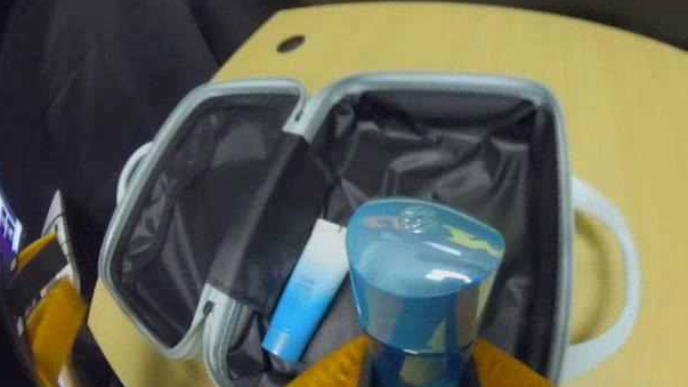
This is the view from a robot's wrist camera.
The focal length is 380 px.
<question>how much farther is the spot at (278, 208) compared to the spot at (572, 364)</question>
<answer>0.094 m</answer>
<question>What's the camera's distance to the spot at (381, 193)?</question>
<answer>0.336 m</answer>
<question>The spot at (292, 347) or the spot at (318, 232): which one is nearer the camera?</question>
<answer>The spot at (292, 347)</answer>
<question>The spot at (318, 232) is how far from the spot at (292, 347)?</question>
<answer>0.120 m</answer>
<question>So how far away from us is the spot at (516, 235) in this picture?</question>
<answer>0.265 m</answer>
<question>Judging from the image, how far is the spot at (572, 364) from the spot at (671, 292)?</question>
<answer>0.126 m</answer>
